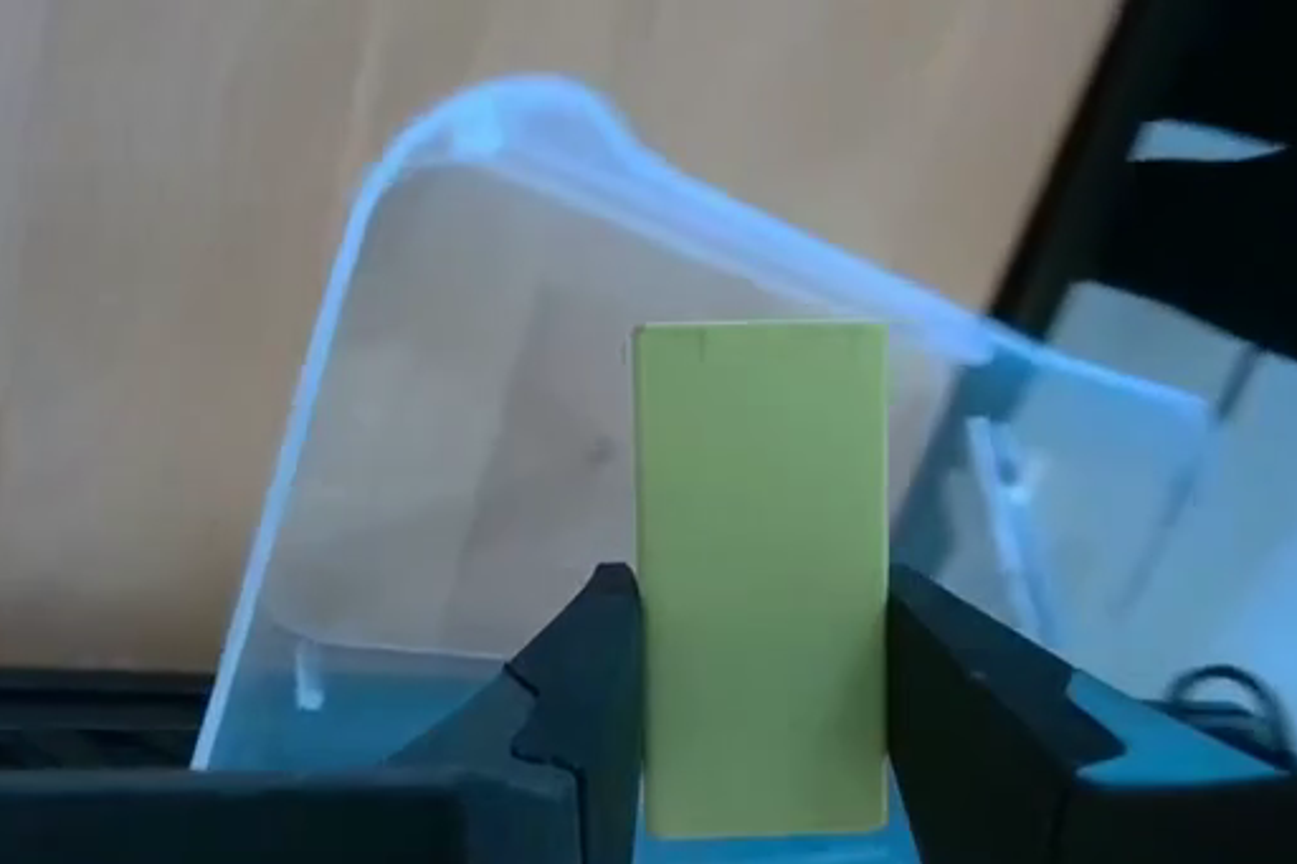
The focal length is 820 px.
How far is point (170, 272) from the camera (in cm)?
16.2
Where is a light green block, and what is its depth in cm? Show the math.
Pixel: (758, 393)
Opposite edges: (759, 322), (765, 834)
Size in the image = √((765 − 759)² + (834 − 322)²) = 512 px
Real size ≈ 5.6 cm
Distance from the camera = focal length × real size / size in the image = 820 × 5.6 / 512 = 9.0 cm
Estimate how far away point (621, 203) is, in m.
0.20
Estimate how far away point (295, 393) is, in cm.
18.1
